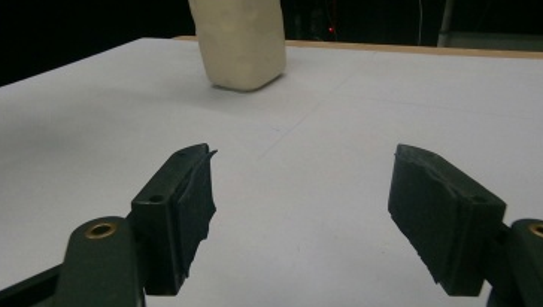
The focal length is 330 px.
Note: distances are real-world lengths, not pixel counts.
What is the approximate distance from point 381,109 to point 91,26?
1.18 m

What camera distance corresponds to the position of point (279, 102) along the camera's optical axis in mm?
341

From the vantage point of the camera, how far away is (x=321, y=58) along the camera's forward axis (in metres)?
0.44

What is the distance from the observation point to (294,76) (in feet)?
1.30

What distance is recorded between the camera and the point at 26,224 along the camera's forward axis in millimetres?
223

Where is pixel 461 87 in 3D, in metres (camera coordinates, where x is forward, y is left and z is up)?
(0.316, -0.187, 0.065)

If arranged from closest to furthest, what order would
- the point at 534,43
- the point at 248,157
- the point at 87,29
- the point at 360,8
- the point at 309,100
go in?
the point at 248,157 < the point at 309,100 < the point at 87,29 < the point at 534,43 < the point at 360,8

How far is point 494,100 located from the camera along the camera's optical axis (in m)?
0.29

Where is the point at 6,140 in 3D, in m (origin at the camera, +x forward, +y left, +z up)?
(0.342, 0.278, 0.013)

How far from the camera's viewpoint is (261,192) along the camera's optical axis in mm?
220

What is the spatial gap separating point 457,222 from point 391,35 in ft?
5.98

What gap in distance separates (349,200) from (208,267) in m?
0.09

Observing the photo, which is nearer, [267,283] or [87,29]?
[267,283]

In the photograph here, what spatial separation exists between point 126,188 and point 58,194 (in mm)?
53

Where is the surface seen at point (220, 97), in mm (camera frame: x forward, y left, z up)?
(370, 58, 63)

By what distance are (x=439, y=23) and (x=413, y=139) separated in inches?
59.99

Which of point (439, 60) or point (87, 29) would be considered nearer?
point (439, 60)

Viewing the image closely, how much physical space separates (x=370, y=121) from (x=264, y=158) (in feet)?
0.33

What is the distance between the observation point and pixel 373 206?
19.7 cm

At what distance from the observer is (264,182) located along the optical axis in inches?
9.03

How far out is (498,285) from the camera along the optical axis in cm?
6.6

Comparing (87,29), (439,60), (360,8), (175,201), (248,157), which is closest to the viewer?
(175,201)

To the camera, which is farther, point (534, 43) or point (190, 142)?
point (534, 43)
